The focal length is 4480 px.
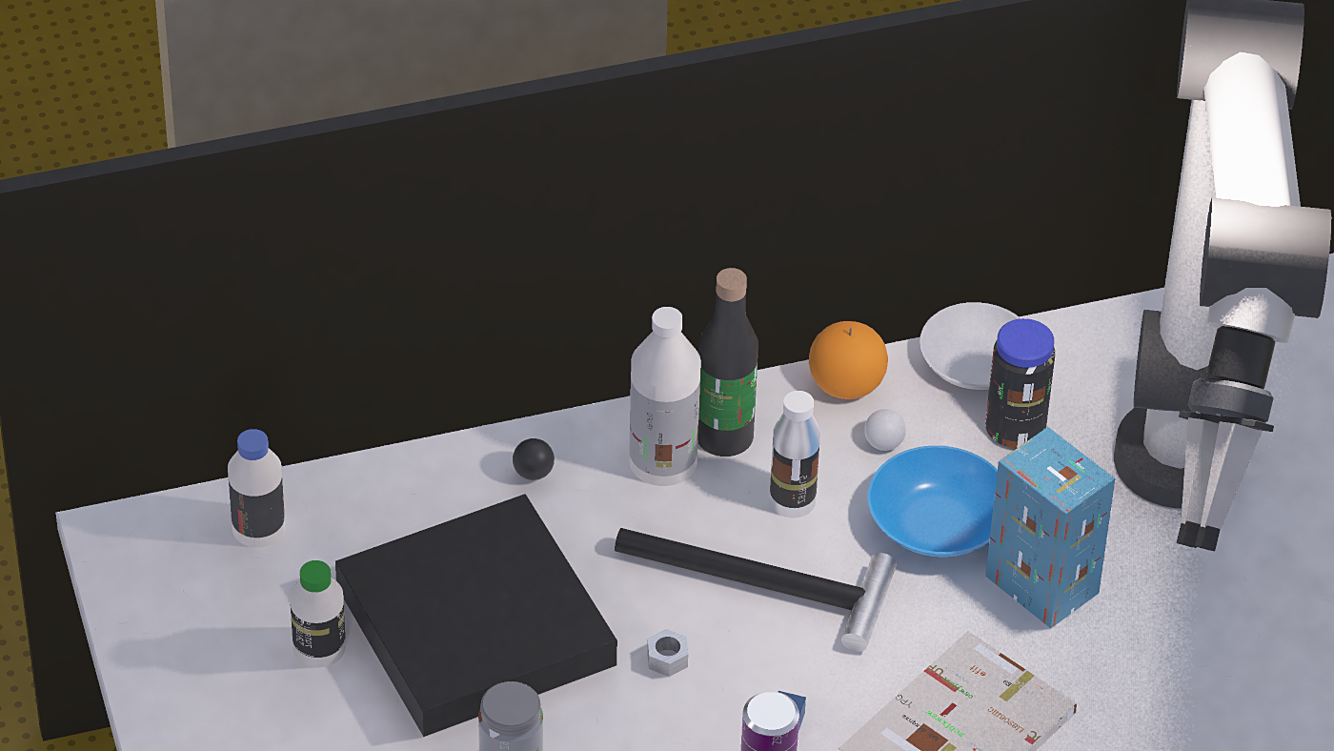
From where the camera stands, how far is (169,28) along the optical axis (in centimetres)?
564.3

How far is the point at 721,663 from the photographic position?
441.4cm

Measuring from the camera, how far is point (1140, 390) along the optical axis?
446.5 cm

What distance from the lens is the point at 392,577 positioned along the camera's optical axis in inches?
174.35

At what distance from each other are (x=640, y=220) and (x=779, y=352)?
314 millimetres

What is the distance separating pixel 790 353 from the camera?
5.223 m

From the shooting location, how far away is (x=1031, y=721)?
435.6 centimetres

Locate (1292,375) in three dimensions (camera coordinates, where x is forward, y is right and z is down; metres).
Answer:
(4.695, 0.655, 0.001)

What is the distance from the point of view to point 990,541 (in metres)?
4.457

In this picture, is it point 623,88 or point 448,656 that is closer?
point 448,656

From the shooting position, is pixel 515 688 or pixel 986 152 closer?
pixel 515 688

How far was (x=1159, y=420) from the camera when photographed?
452.5 cm

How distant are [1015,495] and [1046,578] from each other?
0.311ft

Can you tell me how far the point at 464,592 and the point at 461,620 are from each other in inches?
1.44

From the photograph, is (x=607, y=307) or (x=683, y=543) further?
(x=607, y=307)

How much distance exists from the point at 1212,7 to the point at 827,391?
2.222 feet

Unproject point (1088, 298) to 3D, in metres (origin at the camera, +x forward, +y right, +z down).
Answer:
(5.308, 0.499, -0.091)
